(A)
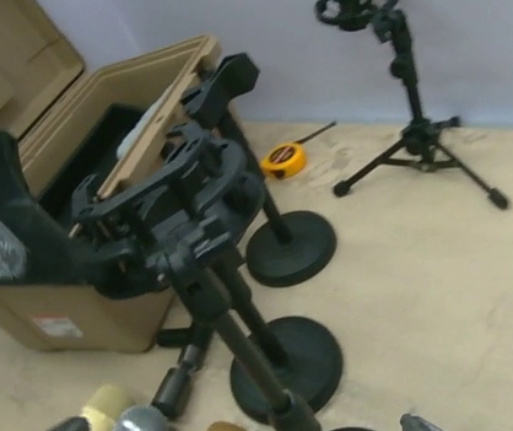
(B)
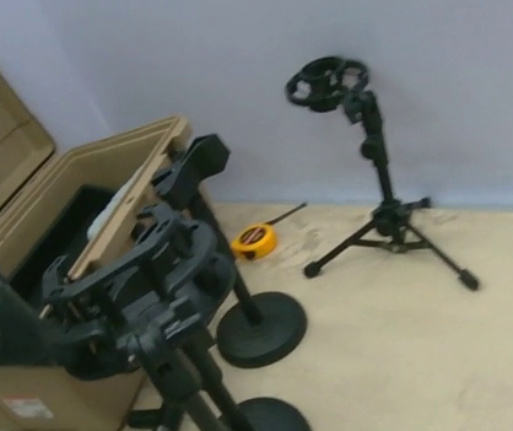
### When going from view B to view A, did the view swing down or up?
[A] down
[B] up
A

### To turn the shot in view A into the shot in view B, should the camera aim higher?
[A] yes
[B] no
A

